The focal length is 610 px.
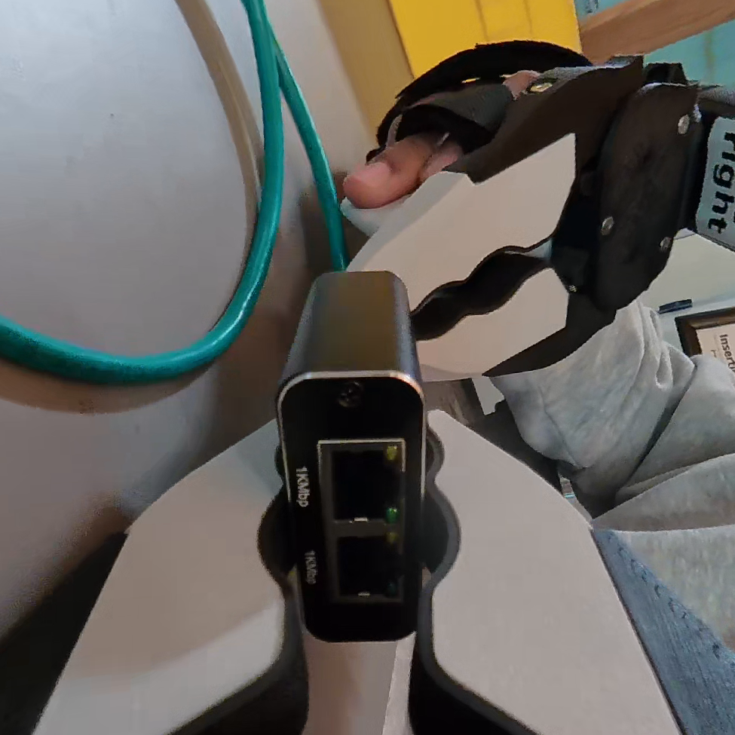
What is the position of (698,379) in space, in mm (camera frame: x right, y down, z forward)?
(253, 15, 464)

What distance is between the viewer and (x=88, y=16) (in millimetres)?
151

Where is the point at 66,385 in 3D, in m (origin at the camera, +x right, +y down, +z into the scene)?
(-0.056, 0.005, 0.116)

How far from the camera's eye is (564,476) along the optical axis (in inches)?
19.66

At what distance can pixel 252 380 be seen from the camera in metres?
0.175

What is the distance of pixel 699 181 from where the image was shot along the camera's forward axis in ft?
0.761

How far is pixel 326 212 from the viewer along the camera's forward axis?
233 mm

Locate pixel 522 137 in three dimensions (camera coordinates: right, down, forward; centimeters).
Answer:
(4.4, -6.1, 18.2)

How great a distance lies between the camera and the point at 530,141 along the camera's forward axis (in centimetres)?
18.4

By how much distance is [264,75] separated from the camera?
7.93 inches

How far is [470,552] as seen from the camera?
0.282 feet

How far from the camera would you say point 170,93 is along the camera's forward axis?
17.4 cm
